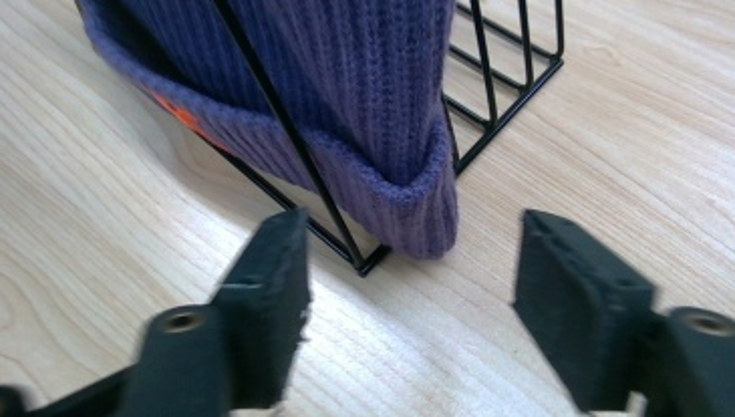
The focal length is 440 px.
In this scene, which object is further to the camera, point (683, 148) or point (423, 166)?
point (683, 148)

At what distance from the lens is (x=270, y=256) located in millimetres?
81

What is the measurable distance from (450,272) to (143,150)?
0.15m

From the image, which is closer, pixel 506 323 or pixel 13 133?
pixel 506 323

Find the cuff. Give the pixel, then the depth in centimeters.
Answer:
(393, 188), 12.7 centimeters

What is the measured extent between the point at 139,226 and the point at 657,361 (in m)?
0.18

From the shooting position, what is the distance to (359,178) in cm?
13.0

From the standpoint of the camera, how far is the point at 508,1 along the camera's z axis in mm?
259

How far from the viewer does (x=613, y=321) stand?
6.7 centimetres

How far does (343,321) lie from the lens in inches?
6.57

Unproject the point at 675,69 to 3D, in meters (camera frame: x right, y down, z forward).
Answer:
(0.167, -0.075, 0.233)

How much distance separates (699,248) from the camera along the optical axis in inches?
7.15

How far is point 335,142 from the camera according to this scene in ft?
0.43

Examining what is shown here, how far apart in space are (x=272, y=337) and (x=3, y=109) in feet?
0.74

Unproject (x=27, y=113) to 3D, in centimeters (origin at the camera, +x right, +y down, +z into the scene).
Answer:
(-16.5, -4.6, 21.4)

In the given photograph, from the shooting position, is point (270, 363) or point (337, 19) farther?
point (337, 19)

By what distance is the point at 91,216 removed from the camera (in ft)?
0.61

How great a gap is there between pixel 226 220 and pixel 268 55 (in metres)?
0.08
